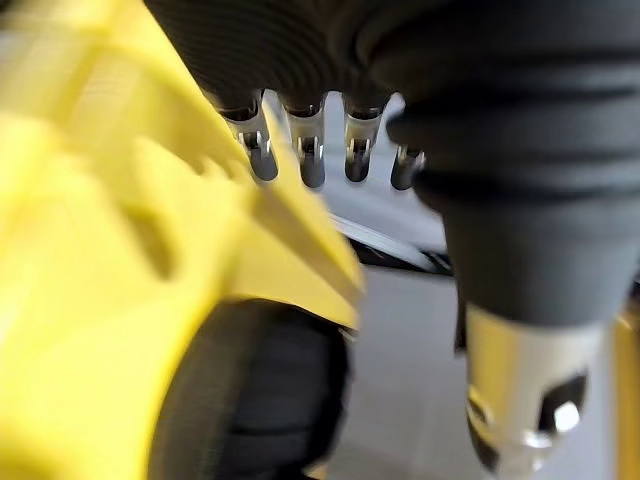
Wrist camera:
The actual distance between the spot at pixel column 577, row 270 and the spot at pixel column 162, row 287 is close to 19 cm.
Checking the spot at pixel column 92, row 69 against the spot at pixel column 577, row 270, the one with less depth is the spot at pixel column 577, row 270.
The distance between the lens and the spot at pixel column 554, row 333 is 6 cm.
